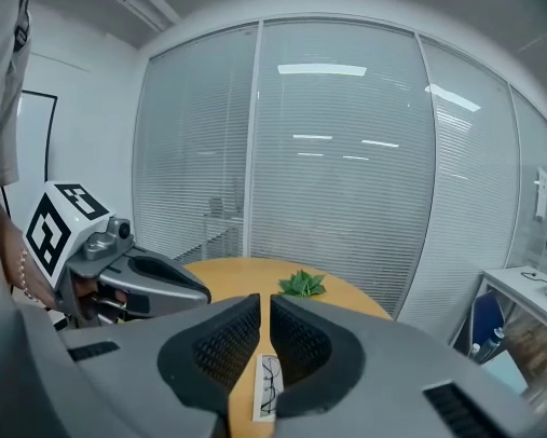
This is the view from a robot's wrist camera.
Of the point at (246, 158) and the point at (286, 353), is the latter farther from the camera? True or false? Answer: false
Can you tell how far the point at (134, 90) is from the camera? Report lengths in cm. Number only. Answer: 103.5
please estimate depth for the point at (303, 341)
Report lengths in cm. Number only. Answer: 7.3
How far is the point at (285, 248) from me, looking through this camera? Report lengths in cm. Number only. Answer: 104.1
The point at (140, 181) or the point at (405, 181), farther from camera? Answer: point at (140, 181)
